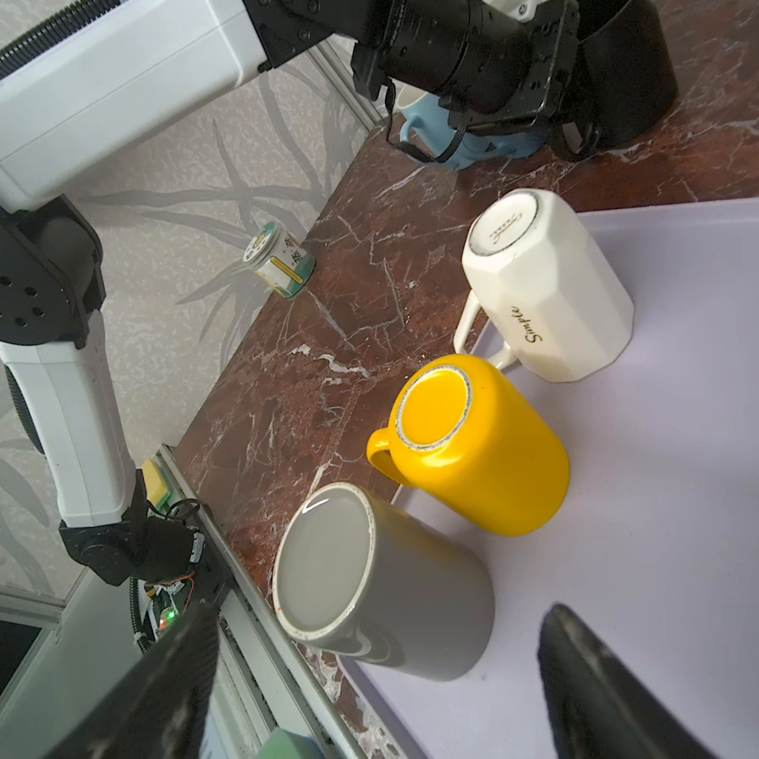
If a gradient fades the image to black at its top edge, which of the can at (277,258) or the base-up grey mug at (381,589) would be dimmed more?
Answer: the can
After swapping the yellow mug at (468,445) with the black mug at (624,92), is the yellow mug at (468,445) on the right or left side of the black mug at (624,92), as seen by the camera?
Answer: right
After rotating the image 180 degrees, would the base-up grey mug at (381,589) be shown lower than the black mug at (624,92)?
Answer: no
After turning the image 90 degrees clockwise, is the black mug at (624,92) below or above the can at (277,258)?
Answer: below
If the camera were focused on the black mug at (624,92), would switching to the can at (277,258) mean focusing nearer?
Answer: no
